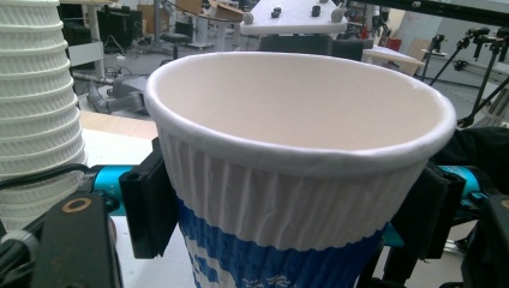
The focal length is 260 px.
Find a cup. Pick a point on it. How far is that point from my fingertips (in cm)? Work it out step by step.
Where the fingertips would meet: at (276, 160), depth: about 11.4 cm
Cup: at (288, 180), depth: about 4.7 cm
Ahead = object depth - fingertip depth = 4.7 - 11.4 = -6.7 cm
Right of the fingertips: about -0.3 cm
Down from the fingertips: about -0.1 cm
Straight-line distance = sqrt(ahead^2 + right^2 + down^2) = sqrt((-6.7)^2 + (-0.3)^2 + (-0.1)^2) = 6.7 cm
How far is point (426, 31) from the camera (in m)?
3.18
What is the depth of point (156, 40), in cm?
373.1
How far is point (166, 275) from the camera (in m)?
0.28
